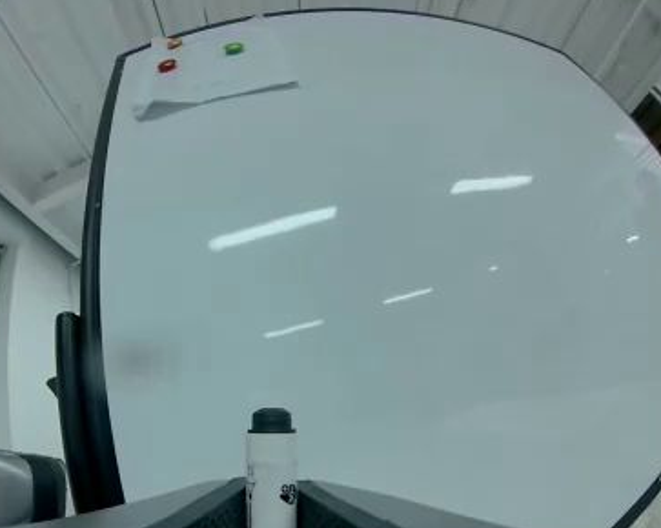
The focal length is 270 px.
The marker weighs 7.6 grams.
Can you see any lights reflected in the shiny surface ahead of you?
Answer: Yes, several bright streaks of light are reflected in it.
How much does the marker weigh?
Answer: 7.6 grams
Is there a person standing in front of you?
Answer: No, nobody is there.
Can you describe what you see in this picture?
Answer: A marker with a white body and a dark cap is held upright in front of a large, blank whiteboard that has a sheet of paper pinned near its top left corner.
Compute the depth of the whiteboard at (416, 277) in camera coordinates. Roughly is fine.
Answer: 0.21 m
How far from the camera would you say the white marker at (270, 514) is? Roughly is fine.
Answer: 0.07 m
